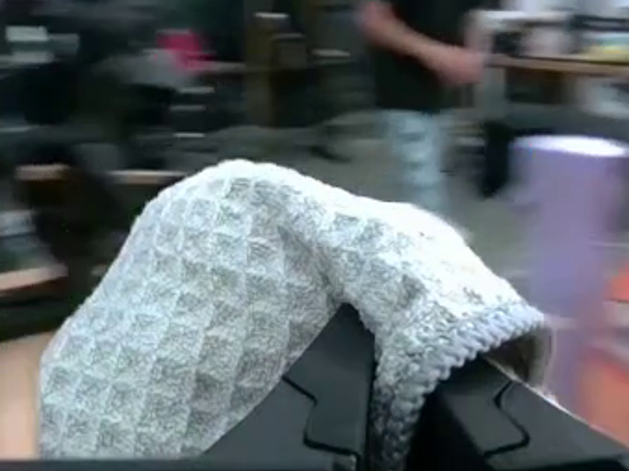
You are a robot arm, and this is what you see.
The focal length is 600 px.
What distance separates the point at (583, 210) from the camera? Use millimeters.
Approximately 367 mm.
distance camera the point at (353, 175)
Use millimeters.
Approximately 3958 mm.
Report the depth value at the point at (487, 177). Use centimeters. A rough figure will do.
Approximately 351 cm.
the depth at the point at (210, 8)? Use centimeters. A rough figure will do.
Approximately 405 cm.
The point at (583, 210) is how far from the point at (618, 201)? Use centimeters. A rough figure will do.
Approximately 2 cm.
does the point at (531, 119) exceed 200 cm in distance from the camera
Yes.
